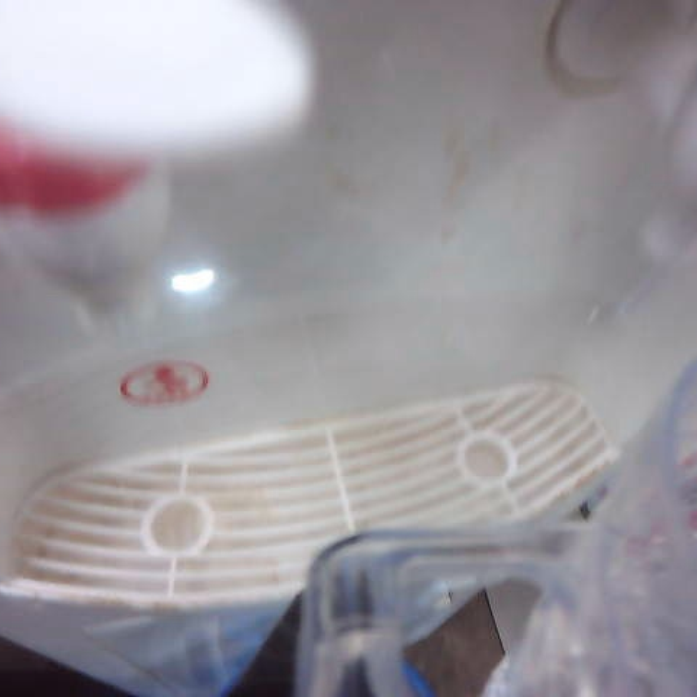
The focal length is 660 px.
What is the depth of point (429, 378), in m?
0.256
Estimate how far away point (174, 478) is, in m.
0.248
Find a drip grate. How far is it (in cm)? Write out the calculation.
Position in the image: (314, 487)
Edge pixels: (14, 561), (613, 452)
Apparent size = √((613 − 14)² + (561 − 452)²) = 609 px
Actual size ≈ 22.7 cm
Depth = focal length × actual size / apparent size = 660 × 22.7 / 609 = 24.6 cm
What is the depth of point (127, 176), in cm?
7.5
